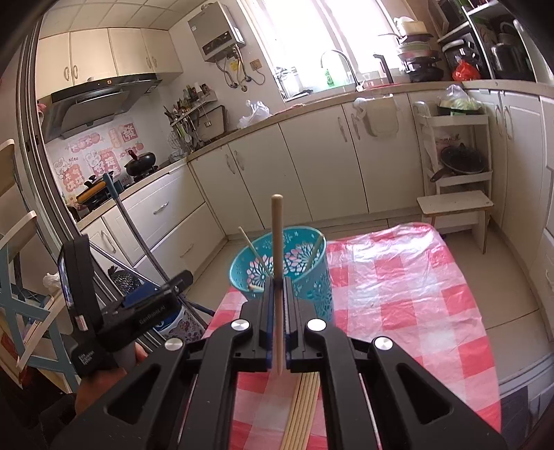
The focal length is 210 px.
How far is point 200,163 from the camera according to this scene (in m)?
1.418

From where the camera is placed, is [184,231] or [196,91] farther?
[196,91]

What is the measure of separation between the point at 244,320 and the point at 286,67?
1.846 meters

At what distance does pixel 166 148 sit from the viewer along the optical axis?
1.834 metres

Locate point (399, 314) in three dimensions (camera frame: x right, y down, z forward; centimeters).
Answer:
(19.5, 13.3, 28.7)

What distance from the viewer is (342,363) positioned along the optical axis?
6.1 cm

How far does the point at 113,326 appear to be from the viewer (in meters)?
0.116

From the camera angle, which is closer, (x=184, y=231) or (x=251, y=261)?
(x=251, y=261)

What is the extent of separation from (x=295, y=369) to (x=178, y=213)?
1450 mm

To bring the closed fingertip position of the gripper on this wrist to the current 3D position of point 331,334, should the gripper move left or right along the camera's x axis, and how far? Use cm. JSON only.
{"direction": "right", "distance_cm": 2.0}

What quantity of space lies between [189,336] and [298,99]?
173.4cm

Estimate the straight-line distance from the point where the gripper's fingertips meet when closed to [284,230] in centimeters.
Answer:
20.8

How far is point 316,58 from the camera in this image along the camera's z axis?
1.235m

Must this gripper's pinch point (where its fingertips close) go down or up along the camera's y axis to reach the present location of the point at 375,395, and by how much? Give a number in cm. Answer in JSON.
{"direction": "down", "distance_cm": 2.3}

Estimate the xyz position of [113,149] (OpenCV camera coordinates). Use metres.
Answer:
(-1.389, -0.692, 1.295)

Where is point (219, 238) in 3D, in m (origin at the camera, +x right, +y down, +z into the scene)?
(-0.478, 0.056, 1.683)

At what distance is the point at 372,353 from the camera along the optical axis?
66 mm

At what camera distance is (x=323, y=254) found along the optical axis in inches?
9.60

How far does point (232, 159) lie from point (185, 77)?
1.189m

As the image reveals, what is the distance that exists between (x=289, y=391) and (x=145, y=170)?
161.8cm

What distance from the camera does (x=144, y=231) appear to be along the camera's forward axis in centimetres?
107.1

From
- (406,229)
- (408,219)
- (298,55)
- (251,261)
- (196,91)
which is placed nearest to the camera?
(251,261)

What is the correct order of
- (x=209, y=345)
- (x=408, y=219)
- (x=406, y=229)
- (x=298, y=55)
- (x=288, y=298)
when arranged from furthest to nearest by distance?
(x=298, y=55) > (x=408, y=219) > (x=406, y=229) > (x=288, y=298) > (x=209, y=345)

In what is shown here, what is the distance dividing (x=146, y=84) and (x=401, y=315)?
1.978 meters

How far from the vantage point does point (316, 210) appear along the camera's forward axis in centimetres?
135.9

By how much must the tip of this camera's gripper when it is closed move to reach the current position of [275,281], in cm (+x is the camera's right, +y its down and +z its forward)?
(-0.3, -0.7, -0.4)

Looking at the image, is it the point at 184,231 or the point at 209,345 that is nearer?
the point at 209,345
